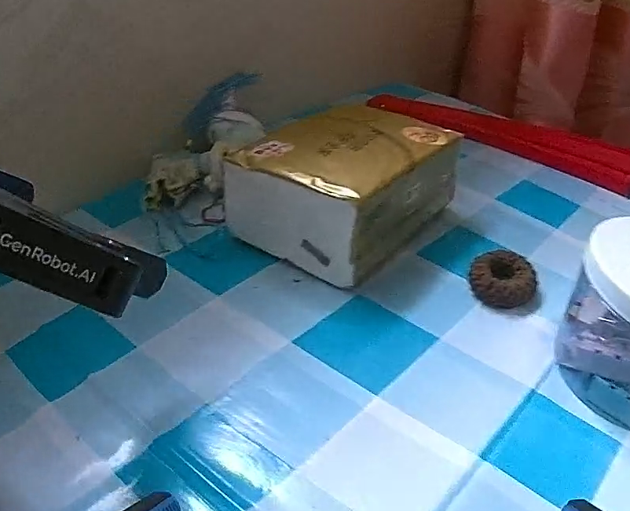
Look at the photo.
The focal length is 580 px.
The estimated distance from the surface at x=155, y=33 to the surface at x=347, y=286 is 24.8 cm.
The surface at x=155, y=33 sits 41.2 cm from the camera.
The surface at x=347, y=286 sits 33.3 cm from the camera.
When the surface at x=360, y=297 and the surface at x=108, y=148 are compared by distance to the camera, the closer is the surface at x=360, y=297.
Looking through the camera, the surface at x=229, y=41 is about 47.2 cm away.
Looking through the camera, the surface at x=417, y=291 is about 34.1 cm away.
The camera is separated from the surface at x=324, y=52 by 56.6 cm.
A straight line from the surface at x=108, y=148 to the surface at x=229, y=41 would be 13.6 cm long.
